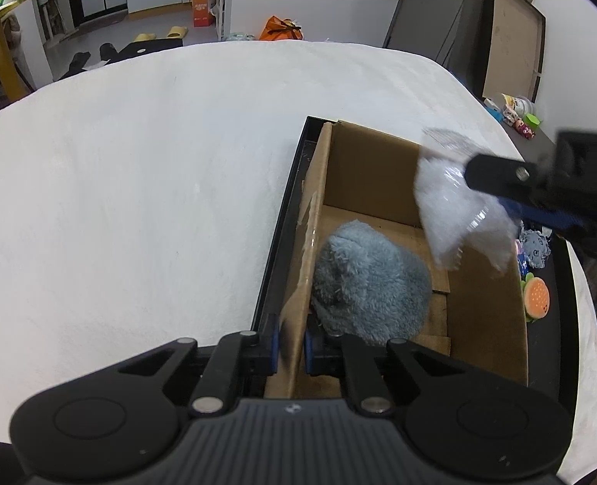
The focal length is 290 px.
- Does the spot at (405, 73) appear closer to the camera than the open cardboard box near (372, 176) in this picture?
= no
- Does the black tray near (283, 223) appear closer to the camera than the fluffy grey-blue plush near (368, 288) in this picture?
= no
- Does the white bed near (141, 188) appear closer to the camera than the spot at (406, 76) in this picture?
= yes
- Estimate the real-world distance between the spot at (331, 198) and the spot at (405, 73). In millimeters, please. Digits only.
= 396
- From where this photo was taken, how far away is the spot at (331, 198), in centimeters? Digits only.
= 24.4
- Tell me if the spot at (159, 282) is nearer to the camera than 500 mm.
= yes
